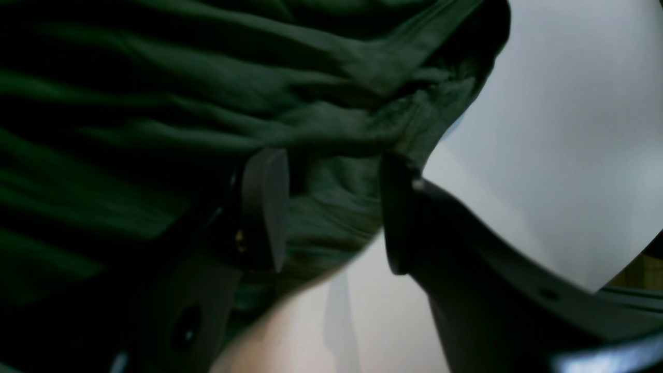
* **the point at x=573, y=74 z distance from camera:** 29 cm
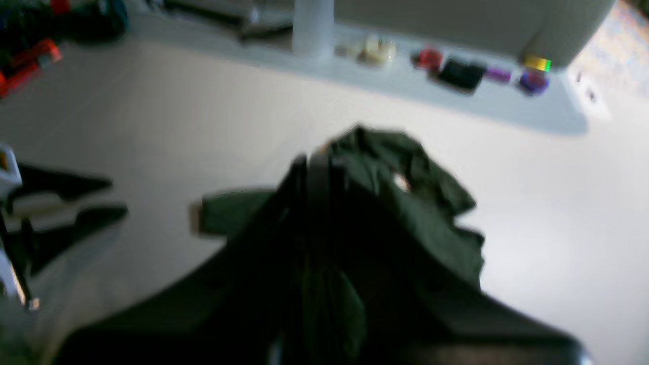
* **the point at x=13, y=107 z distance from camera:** 38 cm
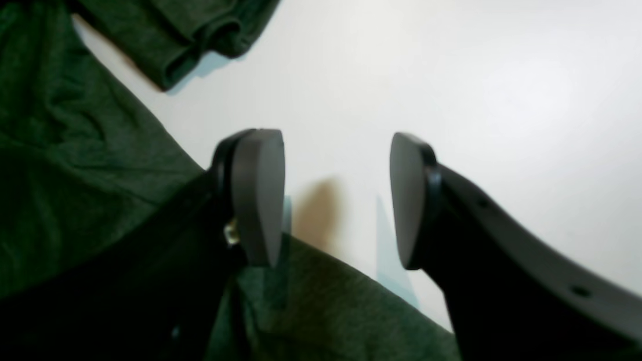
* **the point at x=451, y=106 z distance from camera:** 15 cm
